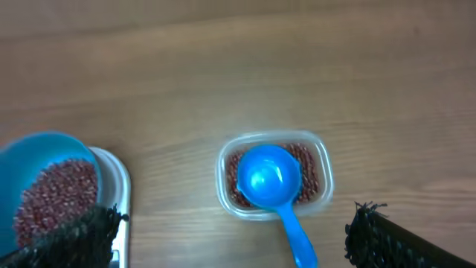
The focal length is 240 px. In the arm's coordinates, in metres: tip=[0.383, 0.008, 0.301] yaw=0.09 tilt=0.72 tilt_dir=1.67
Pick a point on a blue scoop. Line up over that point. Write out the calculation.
Blue scoop: at (270, 182)
Where the gripper would land: (237, 209)
Error right in the picture: about 0.048 m
Error up in the picture: about 0.039 m
Picture right, in the arm's axes = (cos(yaw), sin(yaw)) = (cos(0.09), sin(0.09)) = (0.996, 0.090)
Picture up, in the arm's axes = (-sin(yaw), cos(yaw)) = (-0.090, 0.996)
Move = error right * picture right + error up * picture up = 0.048 * (0.996, 0.090) + 0.039 * (-0.090, 0.996) = (0.044, 0.043) m
New position = tip + move = (0.383, 0.008) + (0.044, 0.043) = (0.427, 0.051) m
Distance to move = sqrt(0.044^2 + 0.043^2) = 0.062 m
Lined up to begin with (within 0.02 m)? 0.062 >= 0.02, so no
